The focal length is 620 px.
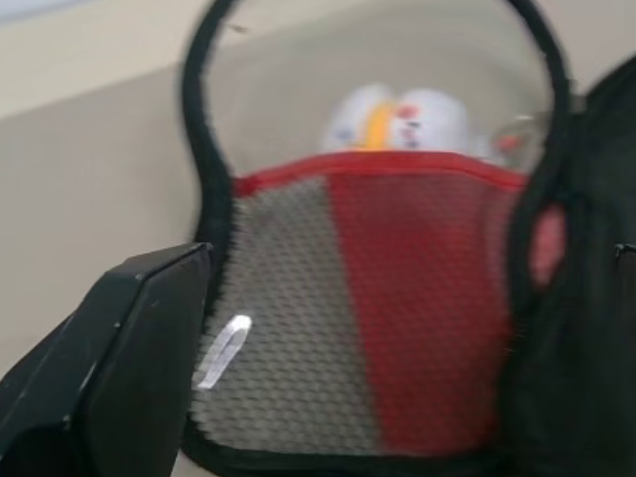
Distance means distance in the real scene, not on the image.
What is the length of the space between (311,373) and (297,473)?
0.03 metres

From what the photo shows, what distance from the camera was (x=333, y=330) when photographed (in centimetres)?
22.8

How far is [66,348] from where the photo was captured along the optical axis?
0.07 meters

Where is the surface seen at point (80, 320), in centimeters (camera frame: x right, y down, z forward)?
(-2.7, 0.9, 7.2)

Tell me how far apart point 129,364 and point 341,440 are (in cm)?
15.0

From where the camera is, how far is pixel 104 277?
0.08 meters

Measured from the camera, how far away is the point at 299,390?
22.1 cm

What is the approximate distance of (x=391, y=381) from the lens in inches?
8.33

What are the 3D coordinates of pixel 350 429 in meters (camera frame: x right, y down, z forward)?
(0.011, 0.064, 0.208)

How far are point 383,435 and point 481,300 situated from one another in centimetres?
5.7

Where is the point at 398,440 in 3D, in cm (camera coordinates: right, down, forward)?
(2.7, 6.6, 20.1)

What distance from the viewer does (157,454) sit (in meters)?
0.08

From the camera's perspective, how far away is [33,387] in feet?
0.21

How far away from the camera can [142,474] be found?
0.239ft

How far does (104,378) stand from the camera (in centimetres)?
6.5
